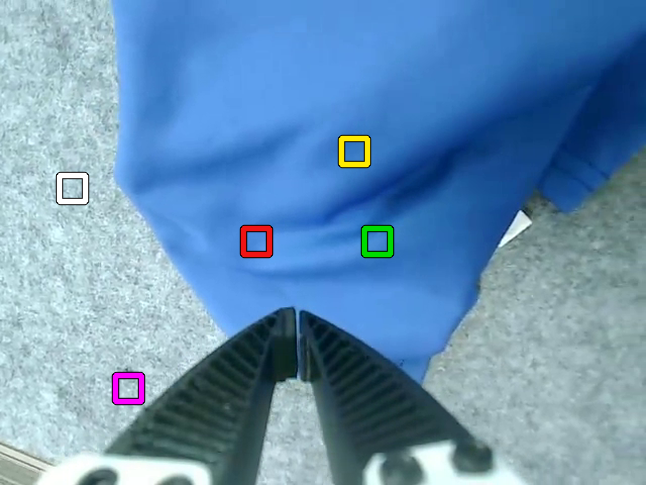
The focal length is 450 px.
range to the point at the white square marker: 228 mm
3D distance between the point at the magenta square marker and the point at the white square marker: 109 mm
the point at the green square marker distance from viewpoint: 175 mm
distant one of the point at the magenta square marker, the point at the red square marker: the point at the magenta square marker
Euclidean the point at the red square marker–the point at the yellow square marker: 57 mm
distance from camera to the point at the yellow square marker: 153 mm
